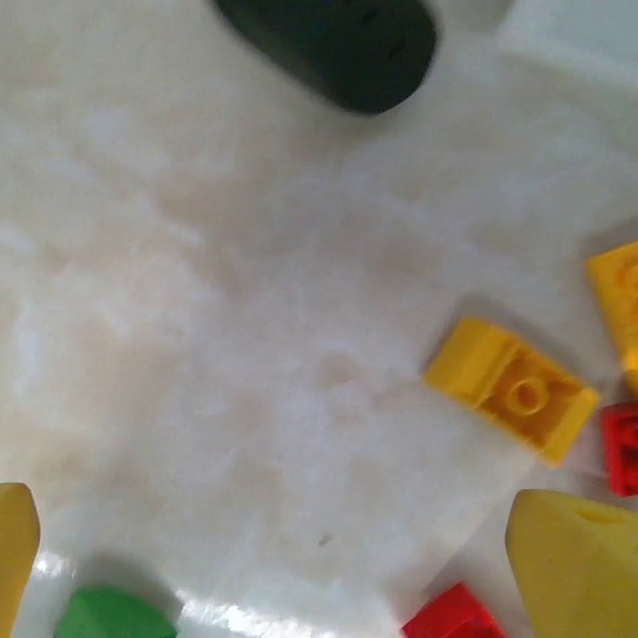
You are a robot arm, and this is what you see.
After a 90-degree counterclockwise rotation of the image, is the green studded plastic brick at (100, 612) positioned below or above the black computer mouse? Below.
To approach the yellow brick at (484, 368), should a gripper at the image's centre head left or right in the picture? Right.
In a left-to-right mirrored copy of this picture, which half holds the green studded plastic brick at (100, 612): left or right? Right.
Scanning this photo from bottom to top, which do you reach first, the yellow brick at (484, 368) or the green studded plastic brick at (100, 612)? The green studded plastic brick.
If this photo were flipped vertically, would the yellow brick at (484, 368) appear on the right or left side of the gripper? Right.
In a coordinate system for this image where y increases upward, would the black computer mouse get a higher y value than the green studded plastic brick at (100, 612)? Yes.
